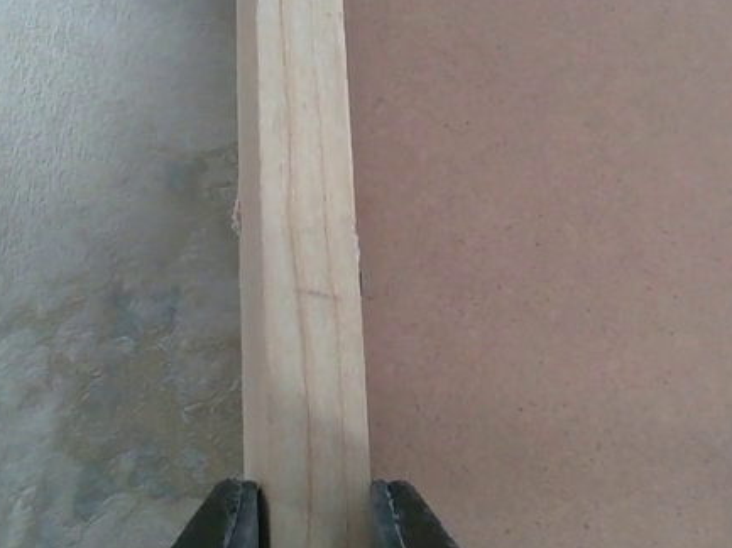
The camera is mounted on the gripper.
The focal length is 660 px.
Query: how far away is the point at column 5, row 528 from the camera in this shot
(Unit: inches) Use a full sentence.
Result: From the viewpoint of this photo, the point at column 5, row 528 is 5in away.
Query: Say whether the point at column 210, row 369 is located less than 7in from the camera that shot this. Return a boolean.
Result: True
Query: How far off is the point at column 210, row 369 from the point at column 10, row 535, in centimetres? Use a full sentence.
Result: Going straight from the point at column 10, row 535 to the point at column 210, row 369 covers 5cm.
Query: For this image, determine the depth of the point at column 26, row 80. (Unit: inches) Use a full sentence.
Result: Looking through the camera, the point at column 26, row 80 is about 5in away.
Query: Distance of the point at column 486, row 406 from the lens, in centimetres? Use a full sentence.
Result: The point at column 486, row 406 is at a depth of 16cm.
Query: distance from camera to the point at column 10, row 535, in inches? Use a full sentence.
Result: Measured from the camera, the point at column 10, row 535 is 5in away.
